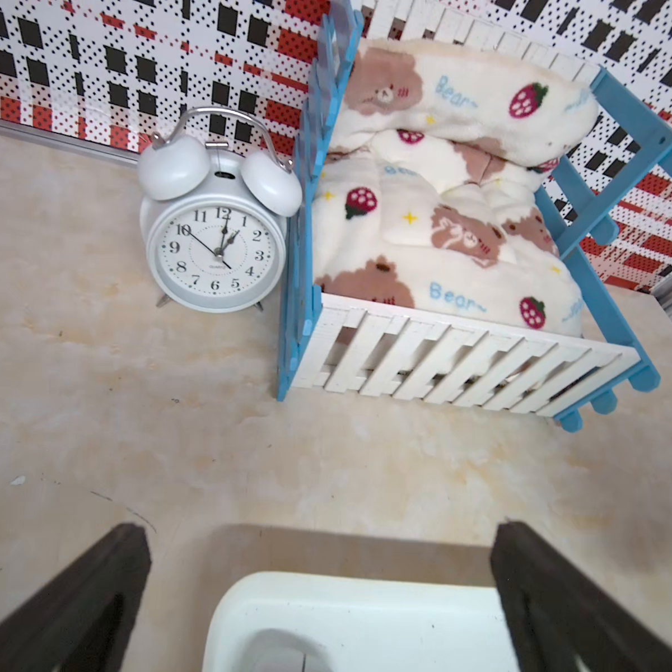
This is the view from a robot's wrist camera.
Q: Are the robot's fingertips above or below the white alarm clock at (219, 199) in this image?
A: In the image, the robot's fingertips are below the white alarm clock at (219, 199).
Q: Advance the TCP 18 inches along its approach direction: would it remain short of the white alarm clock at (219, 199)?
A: No.
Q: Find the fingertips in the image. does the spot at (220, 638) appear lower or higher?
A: In the image, the spot at (220, 638) appears lower than the fingertips.
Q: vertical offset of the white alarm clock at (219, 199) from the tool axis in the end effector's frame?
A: It's 4.8 centimetres up in the gripper's frame.
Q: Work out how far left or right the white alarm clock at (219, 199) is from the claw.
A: Best guess: 6.4 centimetres left.
